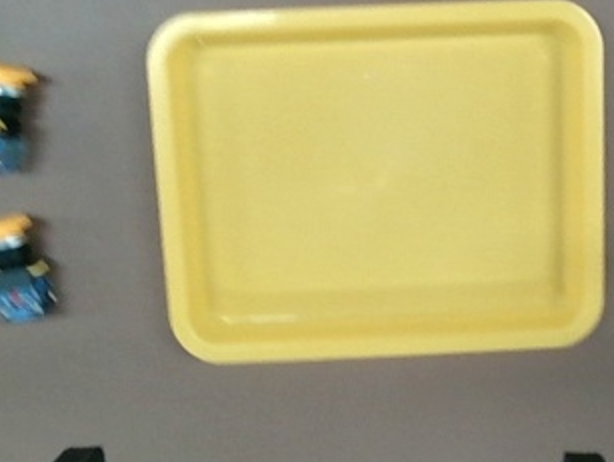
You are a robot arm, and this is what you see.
- From the camera, how far is the point at (279, 405)?
- The photo places the point at (279, 405) at a depth of 65.2 cm.
- the depth at the point at (577, 315)?
- The camera sees the point at (577, 315) at a depth of 58.8 cm.
- Camera distance of the point at (511, 171)?
- Looking through the camera, the point at (511, 171) is about 59.3 cm away.
- How far are the point at (589, 343) and the point at (511, 171) from each other?
- The distance from the point at (589, 343) to the point at (511, 171) is 15.7 cm.
- The point at (577, 315) from the point at (243, 461), distance?
- The distance from the point at (577, 315) to the point at (243, 461) is 30.0 cm.
- Estimate the distance from the camera to the point at (397, 77).
- Relative to the camera, the point at (397, 77) sits at a depth of 58.6 cm.
- Let me know the depth of the point at (85, 383).
- The camera is separated from the point at (85, 383) by 66.4 cm.
- how far away is the point at (243, 461) from the camera in this shot
- The camera is separated from the point at (243, 461) by 66.5 cm.
